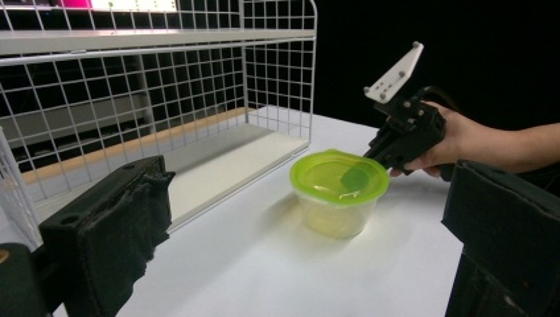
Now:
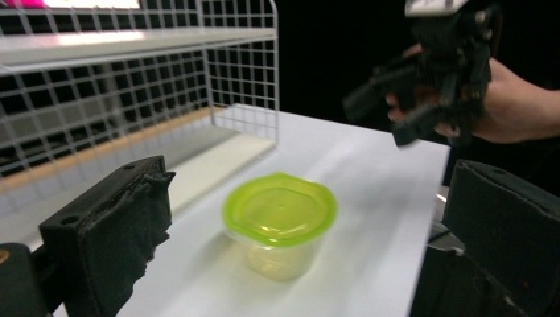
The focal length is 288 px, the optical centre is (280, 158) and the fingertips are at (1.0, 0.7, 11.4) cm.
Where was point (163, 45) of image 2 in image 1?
[202, 40]
